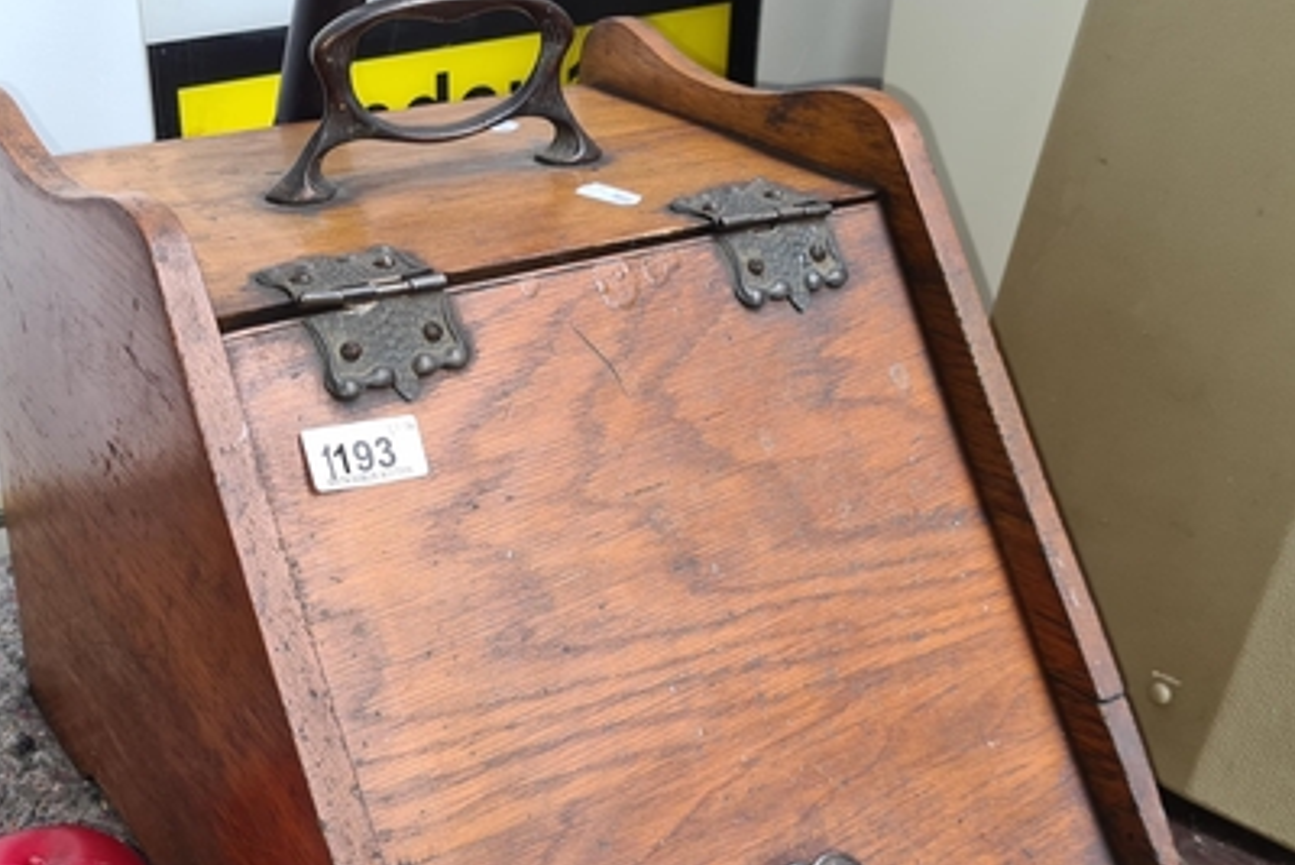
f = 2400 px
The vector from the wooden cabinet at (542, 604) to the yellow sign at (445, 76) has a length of 41.3 cm.
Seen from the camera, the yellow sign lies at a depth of 110.2 cm.
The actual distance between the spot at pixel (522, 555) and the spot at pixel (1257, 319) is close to 32.8 cm.
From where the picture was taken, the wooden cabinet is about 75.8 cm away.
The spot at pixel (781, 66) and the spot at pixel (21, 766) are 54.6 cm apart.
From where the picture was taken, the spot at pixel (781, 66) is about 123.3 cm away.
